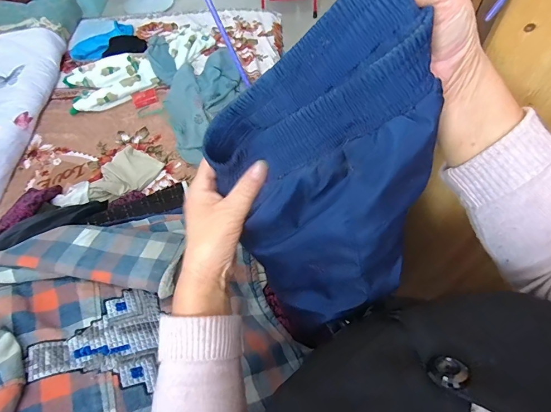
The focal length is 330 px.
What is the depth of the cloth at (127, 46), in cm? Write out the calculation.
Edges: (103, 52), (147, 47)
Physical span ≈ 18.0 cm
Span in pixels = √((147 - 103)² + (52 - 47)²) = 44 px
Depth = focal length · physical span / span in pixels = 330 · 18.0 / 44 = 135.0 cm
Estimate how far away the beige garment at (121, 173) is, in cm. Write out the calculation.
Edges: (90, 200), (144, 152)
Physical span ≈ 22.2 cm
Span in pixels = √((144 - 90)² + (200 - 152)²) = 72 px
Depth = focal length · physical span / span in pixels = 330 · 22.2 / 72 = 101.8 cm
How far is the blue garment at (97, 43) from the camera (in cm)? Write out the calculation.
Edges: (73, 34), (133, 34)
Physical span ≈ 24.2 cm
Span in pixels = 133 - 73 = 60 px
Depth = focal length · physical span / span in pixels = 330 · 24.2 / 60 = 133.1 cm
